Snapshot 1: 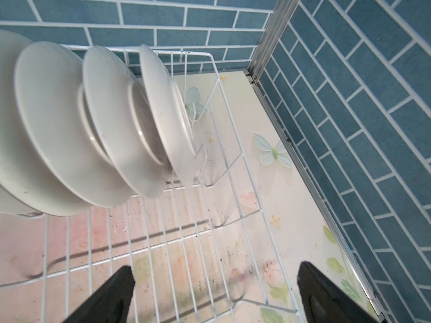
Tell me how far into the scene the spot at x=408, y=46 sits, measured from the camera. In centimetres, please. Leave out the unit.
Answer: 29.0
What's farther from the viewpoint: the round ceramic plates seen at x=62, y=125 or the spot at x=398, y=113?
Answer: spot at x=398, y=113
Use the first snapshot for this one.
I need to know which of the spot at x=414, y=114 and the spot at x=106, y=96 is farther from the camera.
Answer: spot at x=414, y=114
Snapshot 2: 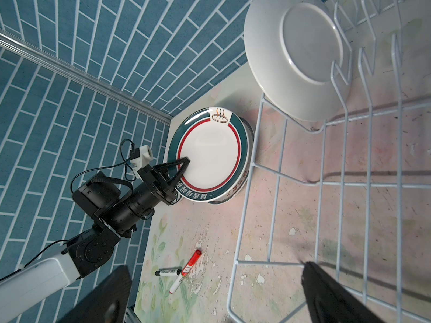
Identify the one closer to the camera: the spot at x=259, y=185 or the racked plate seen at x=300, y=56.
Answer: racked plate seen at x=300, y=56
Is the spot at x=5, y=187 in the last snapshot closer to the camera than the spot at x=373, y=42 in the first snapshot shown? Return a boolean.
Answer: False
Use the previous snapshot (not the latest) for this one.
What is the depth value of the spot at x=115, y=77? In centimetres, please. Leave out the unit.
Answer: 21.8
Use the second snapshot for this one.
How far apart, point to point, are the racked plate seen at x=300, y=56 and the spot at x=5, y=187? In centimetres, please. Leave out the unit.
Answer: 78.3
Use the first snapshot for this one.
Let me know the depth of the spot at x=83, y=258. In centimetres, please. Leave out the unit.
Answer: 26.2
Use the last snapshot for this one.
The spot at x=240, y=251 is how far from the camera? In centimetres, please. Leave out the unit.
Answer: 34.5
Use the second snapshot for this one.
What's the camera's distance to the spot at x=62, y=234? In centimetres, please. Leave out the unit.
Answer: 56.9
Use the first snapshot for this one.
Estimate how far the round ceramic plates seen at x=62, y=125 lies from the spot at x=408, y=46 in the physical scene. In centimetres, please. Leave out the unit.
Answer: 48.2
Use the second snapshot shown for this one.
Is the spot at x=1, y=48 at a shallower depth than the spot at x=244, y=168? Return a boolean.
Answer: False
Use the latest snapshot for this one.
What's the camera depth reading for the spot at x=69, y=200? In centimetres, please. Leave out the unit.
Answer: 59.5
